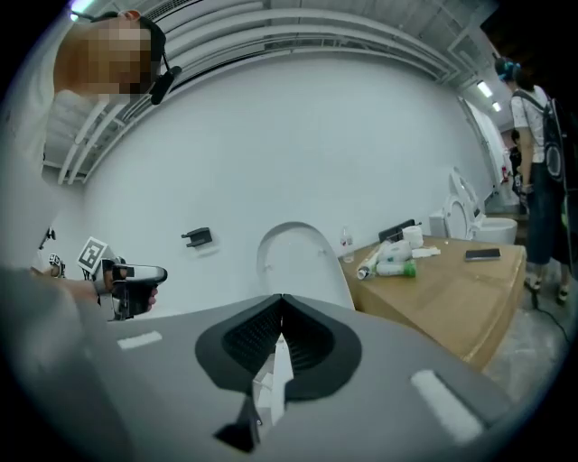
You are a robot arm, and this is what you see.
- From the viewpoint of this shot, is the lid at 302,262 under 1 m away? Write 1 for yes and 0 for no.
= 1
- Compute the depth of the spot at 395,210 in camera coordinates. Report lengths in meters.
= 0.830
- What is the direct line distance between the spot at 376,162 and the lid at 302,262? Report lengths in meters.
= 0.875
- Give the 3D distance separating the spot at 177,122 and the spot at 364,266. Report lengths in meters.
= 1.689
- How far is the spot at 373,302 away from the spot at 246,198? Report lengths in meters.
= 0.843
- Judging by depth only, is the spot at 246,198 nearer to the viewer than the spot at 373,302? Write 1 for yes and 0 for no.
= 0
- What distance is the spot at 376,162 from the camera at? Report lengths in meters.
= 0.820
